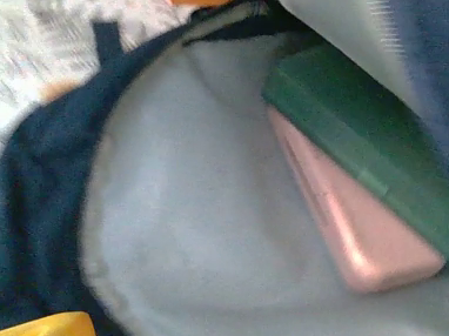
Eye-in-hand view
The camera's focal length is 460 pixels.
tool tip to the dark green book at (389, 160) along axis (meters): 0.17
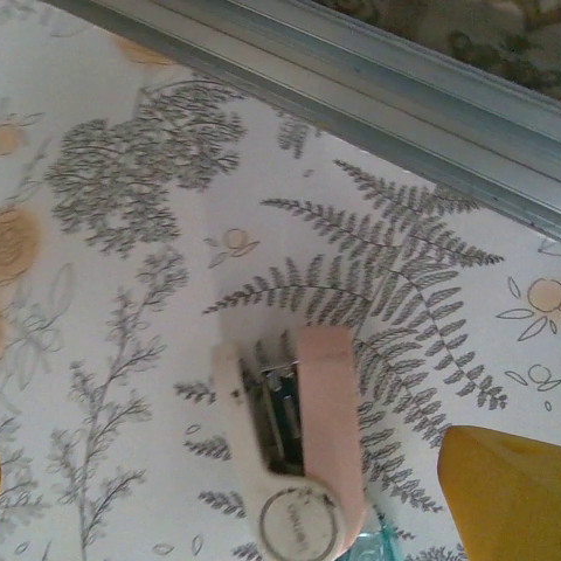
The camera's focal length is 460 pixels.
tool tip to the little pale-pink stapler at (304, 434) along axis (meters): 0.03
